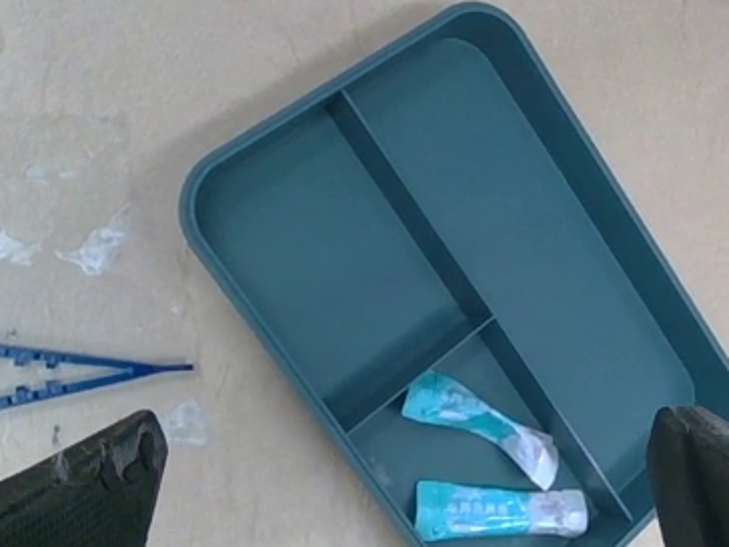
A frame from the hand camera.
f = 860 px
How far off is the surface at (367, 109) from whoever took this picture? Use a full sentence.
Answer:
Seen from the camera, the surface at (367, 109) lies at a depth of 34.8 cm.
How far off is the surface at (673, 113) from whoever took this picture? Use a full sentence.
Answer:
The camera sees the surface at (673, 113) at a depth of 39.2 cm.
Between the surface at (61, 187) and the surface at (701, 167), what's closest to the camera? Use a full sentence.
Answer:
Of the surface at (61, 187) and the surface at (701, 167), the shallower in depth is the surface at (61, 187).
how far away is the surface at (639, 97) from the camera in this shot
Use a full sentence.
Answer:
The range from the camera to the surface at (639, 97) is 38.7 cm.
How far apart are the surface at (293, 195) and the surface at (61, 187) in real space, point to point? Use a full sentence.
Answer:
In the real scene, the surface at (293, 195) and the surface at (61, 187) are separated by 8.2 cm, point to point.
